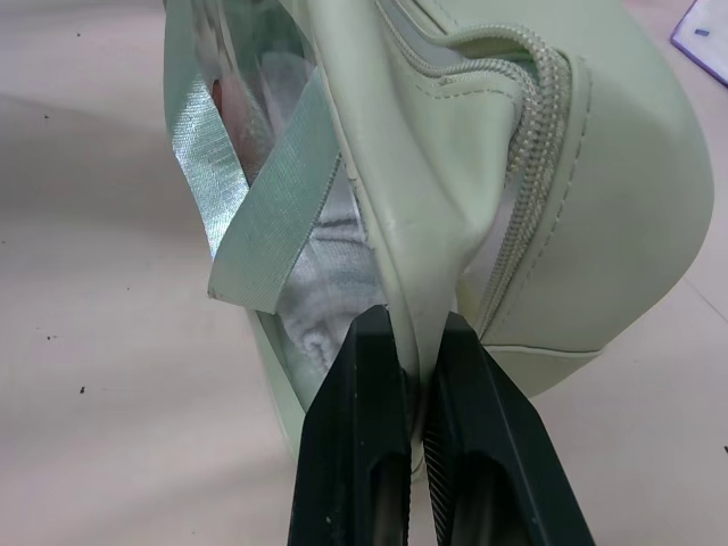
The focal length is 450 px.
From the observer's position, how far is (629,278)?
3.85 inches

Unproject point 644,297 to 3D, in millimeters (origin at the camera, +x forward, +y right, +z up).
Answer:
(105, 67, -6)

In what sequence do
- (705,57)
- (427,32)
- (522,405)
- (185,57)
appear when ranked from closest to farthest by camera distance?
(522,405), (427,32), (185,57), (705,57)

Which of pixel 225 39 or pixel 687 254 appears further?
pixel 225 39

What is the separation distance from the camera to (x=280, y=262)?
0.362ft

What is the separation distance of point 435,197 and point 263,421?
141mm

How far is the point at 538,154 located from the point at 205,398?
161 millimetres

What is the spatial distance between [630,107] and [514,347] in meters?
0.059

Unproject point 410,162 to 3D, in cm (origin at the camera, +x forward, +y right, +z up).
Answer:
(7.3, 0.8, 1.8)

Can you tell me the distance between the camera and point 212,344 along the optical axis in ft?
0.651

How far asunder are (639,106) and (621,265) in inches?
1.30

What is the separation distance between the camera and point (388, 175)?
0.071m

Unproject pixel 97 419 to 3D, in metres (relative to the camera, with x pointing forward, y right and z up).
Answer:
(0.174, -0.102, -0.058)

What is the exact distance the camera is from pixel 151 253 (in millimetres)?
218

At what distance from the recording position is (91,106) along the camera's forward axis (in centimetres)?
26.9

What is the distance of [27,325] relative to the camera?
0.625ft

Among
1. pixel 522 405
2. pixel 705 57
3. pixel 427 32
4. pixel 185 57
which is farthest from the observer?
pixel 705 57

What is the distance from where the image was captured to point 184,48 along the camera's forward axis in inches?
6.56

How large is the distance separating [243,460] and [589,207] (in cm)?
15.2

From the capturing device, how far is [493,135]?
0.075 metres

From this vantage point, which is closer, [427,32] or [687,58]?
[427,32]

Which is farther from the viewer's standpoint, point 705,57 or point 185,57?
point 705,57

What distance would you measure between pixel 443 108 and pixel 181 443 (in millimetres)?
157
